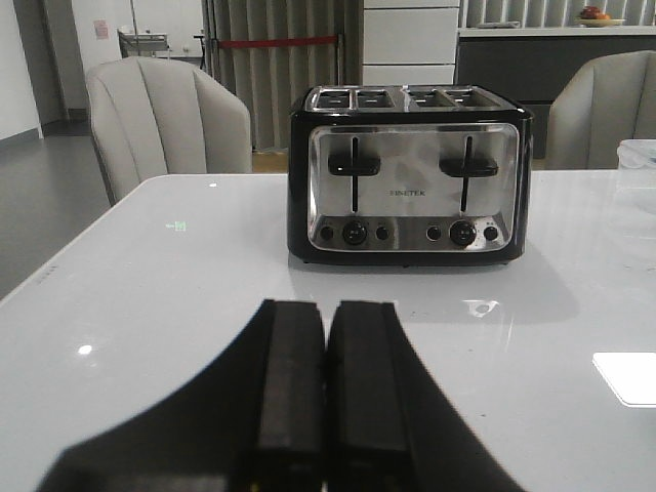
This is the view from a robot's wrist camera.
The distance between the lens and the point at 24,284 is 55.1 cm.
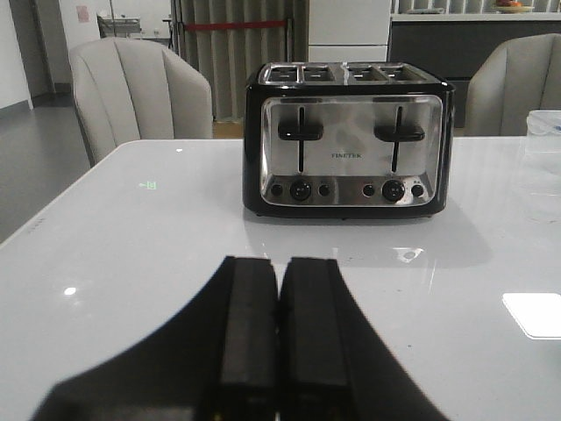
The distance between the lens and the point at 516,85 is 158.7 cm.
